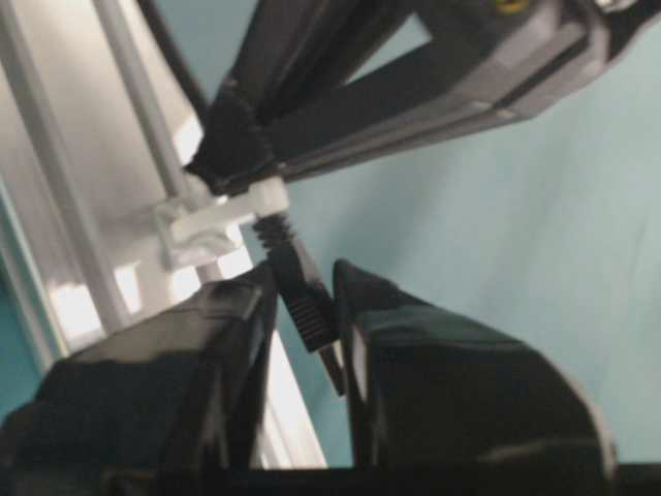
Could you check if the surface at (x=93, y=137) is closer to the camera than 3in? no
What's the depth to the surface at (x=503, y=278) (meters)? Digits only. 0.299
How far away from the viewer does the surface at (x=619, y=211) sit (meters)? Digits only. 0.372
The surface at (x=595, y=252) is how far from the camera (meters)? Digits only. 0.348
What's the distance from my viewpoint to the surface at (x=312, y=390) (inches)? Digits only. 8.9
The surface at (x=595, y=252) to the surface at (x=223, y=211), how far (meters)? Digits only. 0.259
